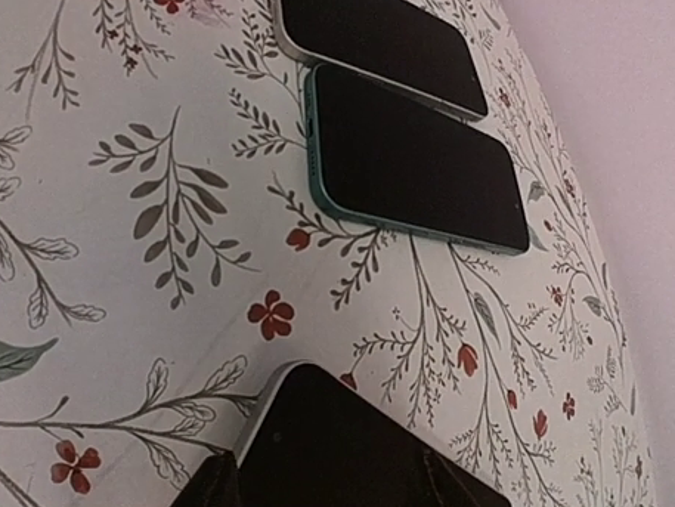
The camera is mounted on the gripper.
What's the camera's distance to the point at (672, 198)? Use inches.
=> 13.7
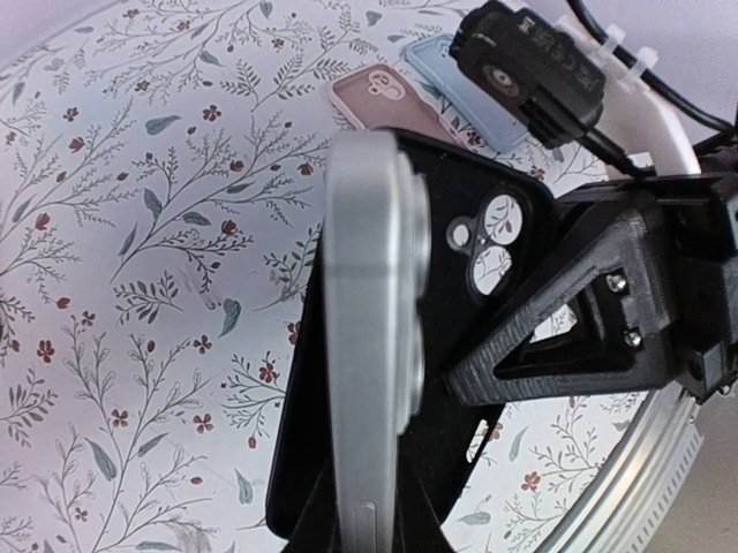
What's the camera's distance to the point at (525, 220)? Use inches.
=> 4.9
